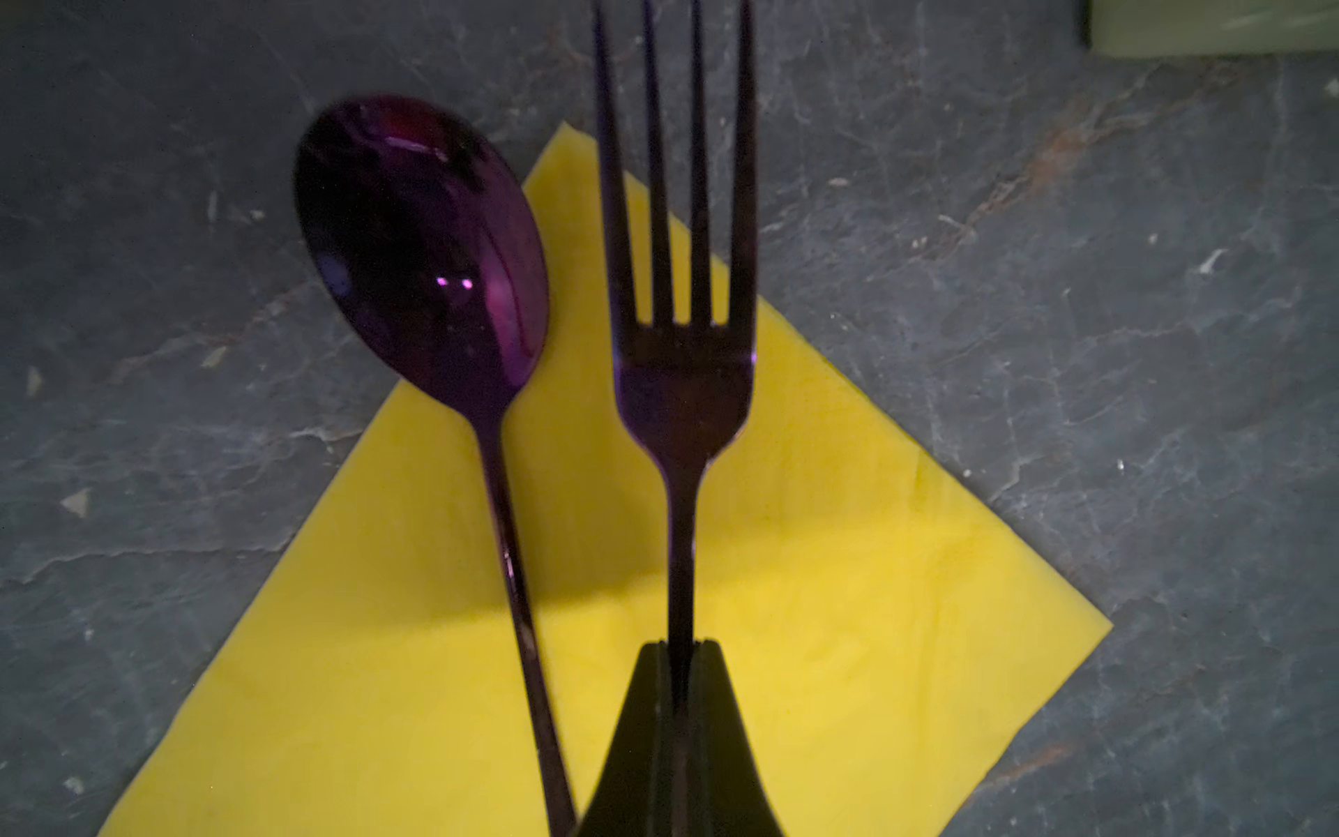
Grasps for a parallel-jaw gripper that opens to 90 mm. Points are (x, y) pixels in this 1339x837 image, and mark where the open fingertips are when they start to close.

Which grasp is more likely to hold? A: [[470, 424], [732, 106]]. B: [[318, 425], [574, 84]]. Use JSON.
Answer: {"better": "B", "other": "slips"}

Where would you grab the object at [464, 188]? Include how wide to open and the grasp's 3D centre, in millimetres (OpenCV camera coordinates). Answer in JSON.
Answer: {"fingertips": [[280, 210], [597, 333]], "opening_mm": 61, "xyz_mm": [-45, -24, 92]}

